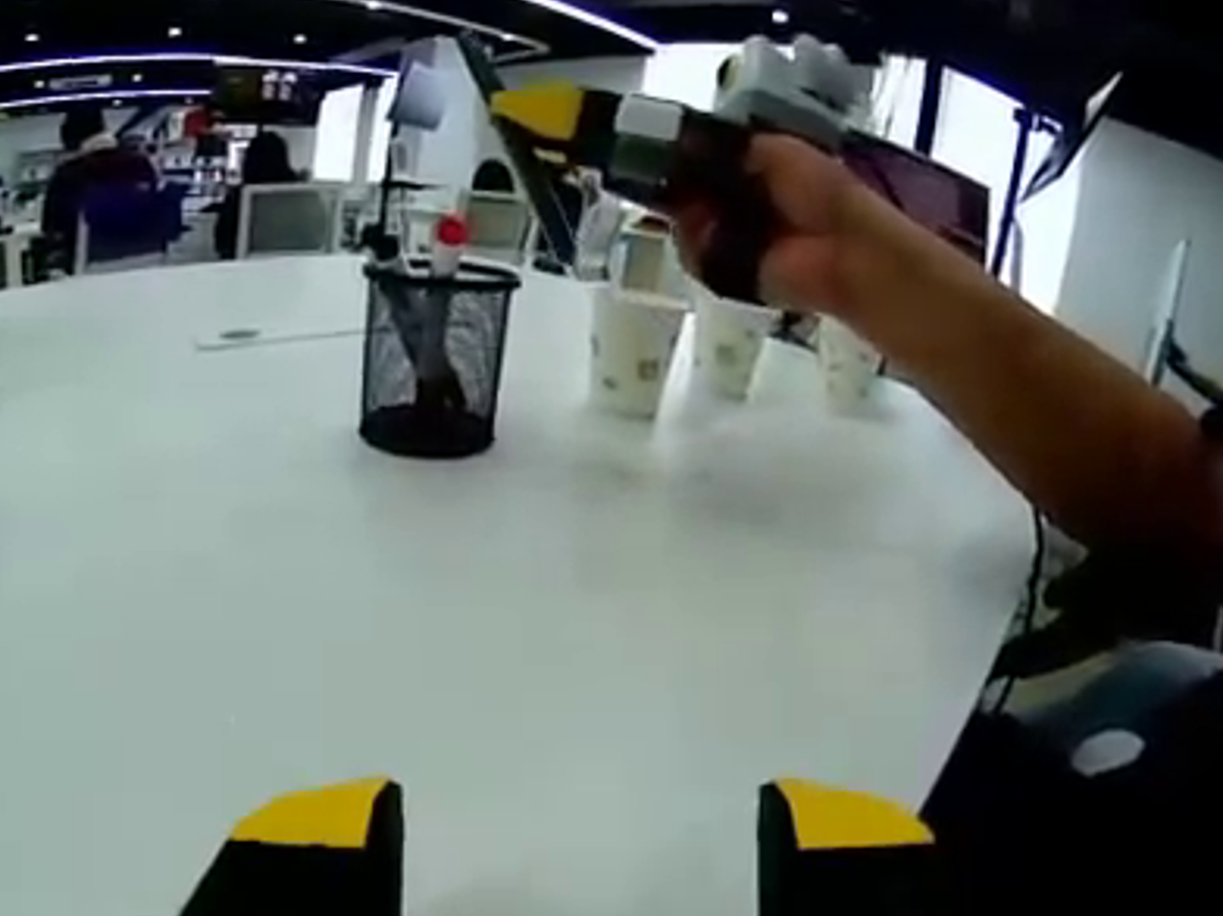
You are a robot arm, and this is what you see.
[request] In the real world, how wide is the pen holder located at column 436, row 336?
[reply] around 76 millimeters
